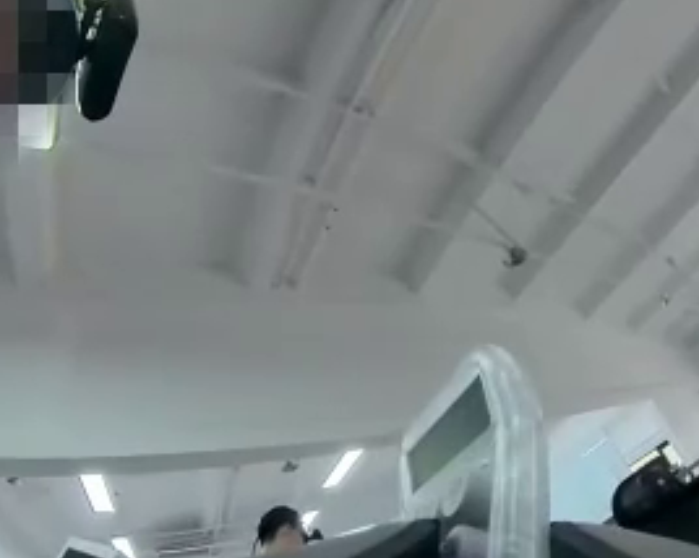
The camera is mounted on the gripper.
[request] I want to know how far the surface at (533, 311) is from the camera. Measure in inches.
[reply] approx. 161.6 inches
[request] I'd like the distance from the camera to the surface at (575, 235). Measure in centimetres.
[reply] approx. 360.6 centimetres
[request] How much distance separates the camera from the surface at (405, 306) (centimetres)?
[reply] approx. 331.5 centimetres
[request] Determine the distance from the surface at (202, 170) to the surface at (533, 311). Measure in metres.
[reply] approx. 3.524 metres
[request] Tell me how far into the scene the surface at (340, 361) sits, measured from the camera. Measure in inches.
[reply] approx. 106.3 inches
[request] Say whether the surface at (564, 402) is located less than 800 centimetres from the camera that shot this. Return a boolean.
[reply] true
